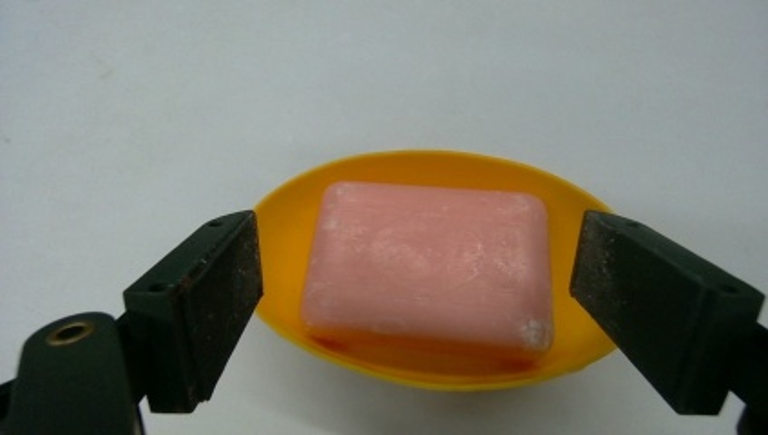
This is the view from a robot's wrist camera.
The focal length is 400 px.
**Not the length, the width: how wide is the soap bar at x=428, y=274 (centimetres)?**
about 5.1 cm

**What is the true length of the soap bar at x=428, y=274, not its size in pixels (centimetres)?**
about 7.3 cm

